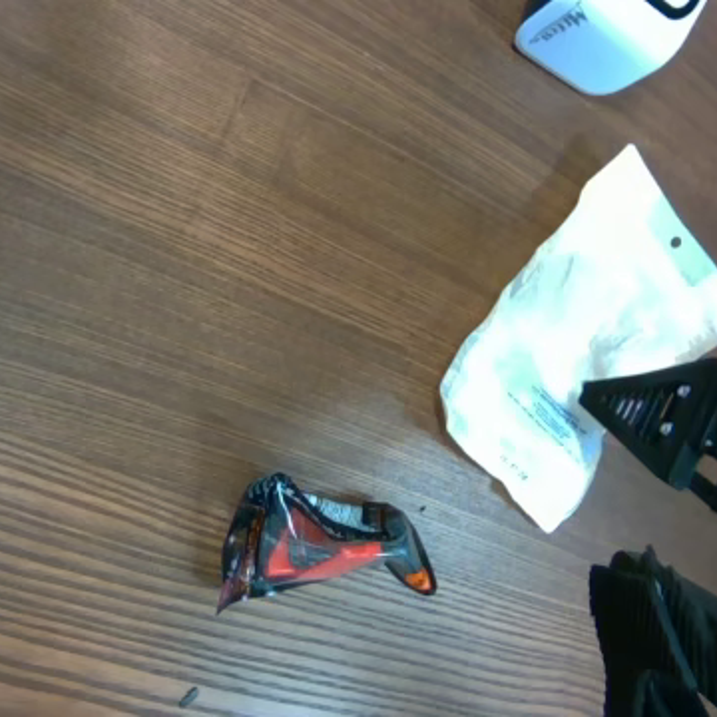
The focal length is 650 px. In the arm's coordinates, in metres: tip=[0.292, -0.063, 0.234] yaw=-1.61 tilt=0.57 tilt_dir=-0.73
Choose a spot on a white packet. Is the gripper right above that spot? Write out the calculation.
White packet: pixel (620, 305)
Spot straight below the gripper: (92, 412)
Gap right in the picture ≈ 0.356 m
Gap up in the picture ≈ 0.064 m
Picture right, in the arm's axes = (cos(yaw), sin(yaw)) = (cos(-1.61), sin(-1.61)) = (-0.039, -0.999)
Picture up, in the arm's axes = (-sin(yaw), cos(yaw)) = (0.999, -0.039)
Move = gap right × picture right + gap up × picture up = 0.356 × (-0.039, -0.999) + 0.064 × (0.999, -0.039) = (0.050, -0.358) m
Target = tip + move = (0.292, -0.063) + (0.050, -0.358) = (0.342, -0.421) m
Length of the move = √(0.050² + (-0.358)²) = 0.361 m
Lined up (within 0.02 m)? 0.361 ≥ 0.02, so no
